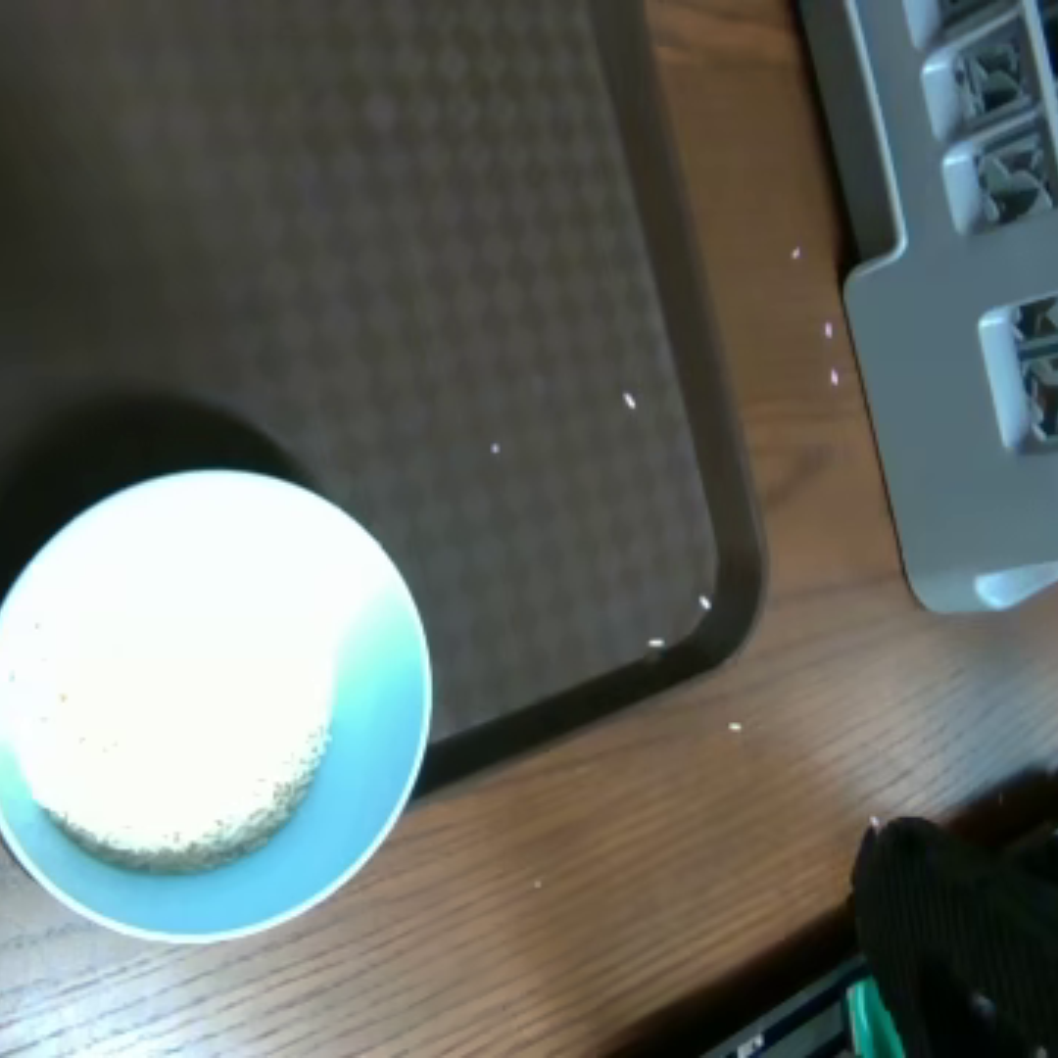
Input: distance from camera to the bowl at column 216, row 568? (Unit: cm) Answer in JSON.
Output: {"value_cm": 27.5}
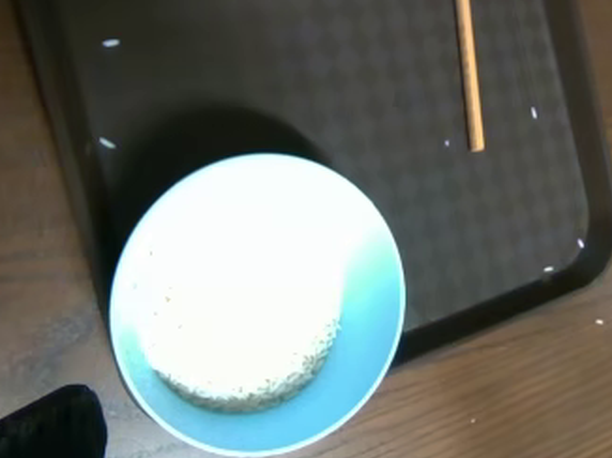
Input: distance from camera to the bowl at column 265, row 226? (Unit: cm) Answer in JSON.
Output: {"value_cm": 27.5}
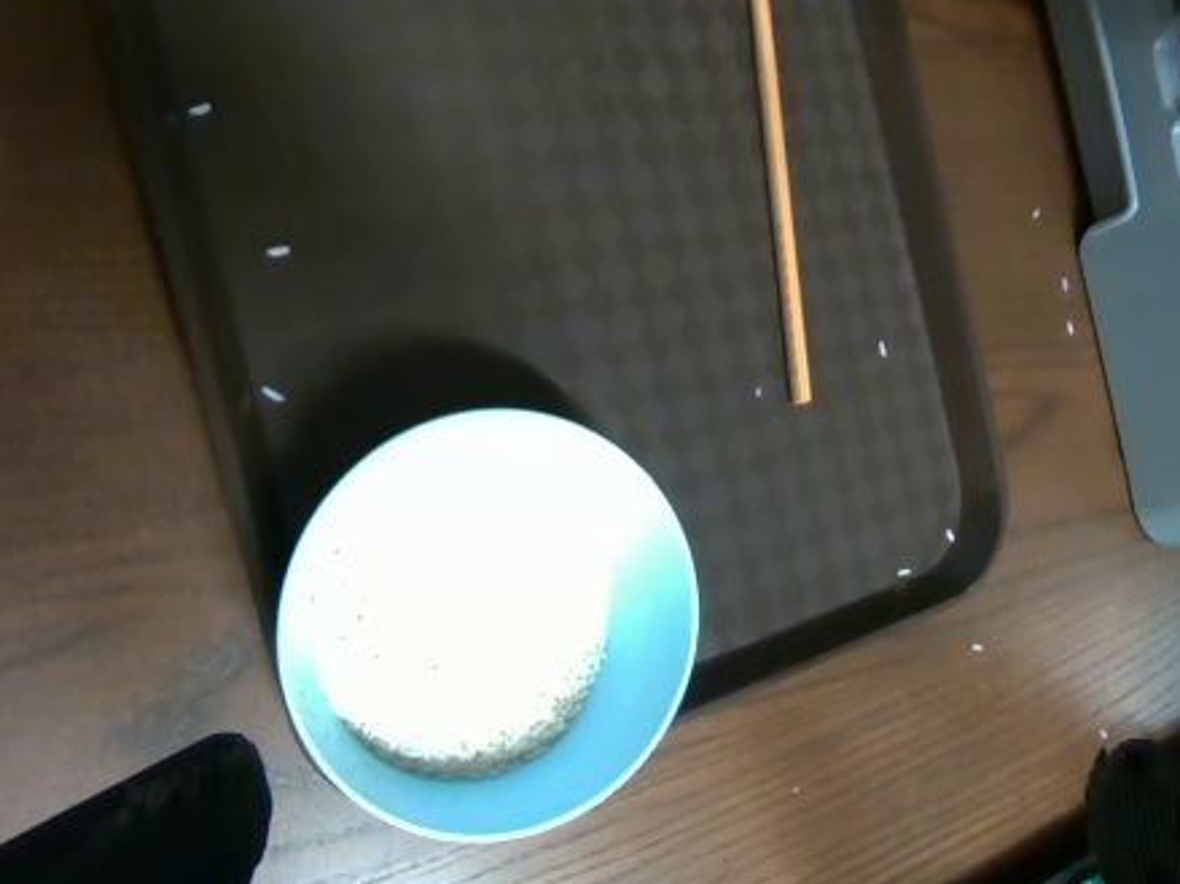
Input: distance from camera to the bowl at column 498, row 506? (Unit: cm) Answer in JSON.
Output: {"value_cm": 27.5}
